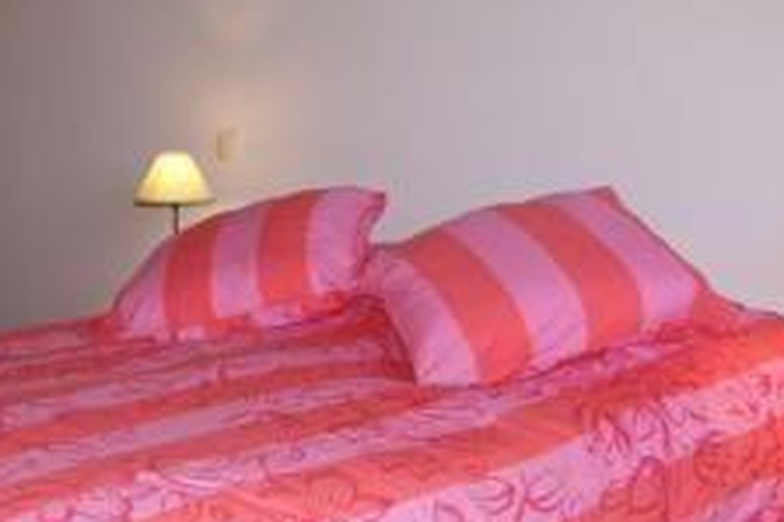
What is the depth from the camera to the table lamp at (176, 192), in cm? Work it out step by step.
Opposite edges: (190, 153), (137, 206)
Actual size across the line of sight ≈ 22.7 cm
Size in the image = sqrt((190 - 137)^2 + (206 - 153)^2) = 75 px
Focal length ≈ 1400 px
Depth = focal length * actual size / size in the image = 1400 * 22.7 / 75 = 423.7 cm
